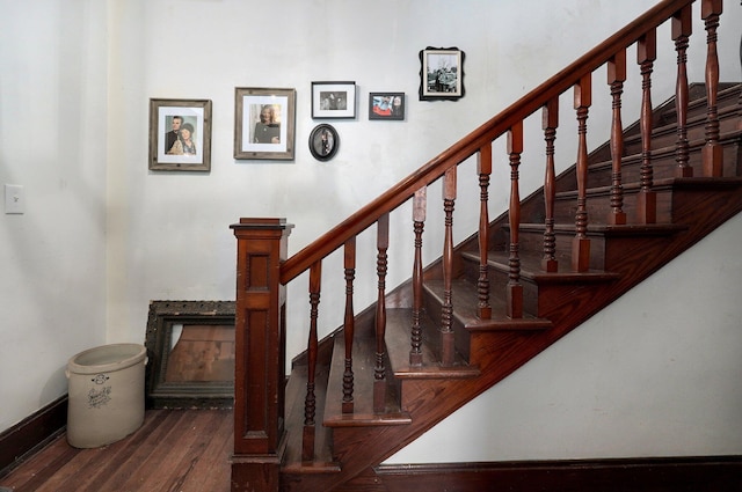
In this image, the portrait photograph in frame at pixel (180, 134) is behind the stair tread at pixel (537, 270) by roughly 63 centimeters.
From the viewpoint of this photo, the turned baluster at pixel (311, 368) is 138 centimeters away.
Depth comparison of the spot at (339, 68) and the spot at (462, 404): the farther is the spot at (339, 68).
